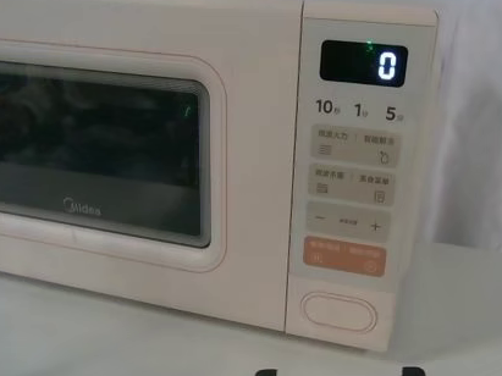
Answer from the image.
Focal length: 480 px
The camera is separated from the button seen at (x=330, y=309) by 35.9 cm.
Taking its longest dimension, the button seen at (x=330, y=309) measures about 5.6 cm.
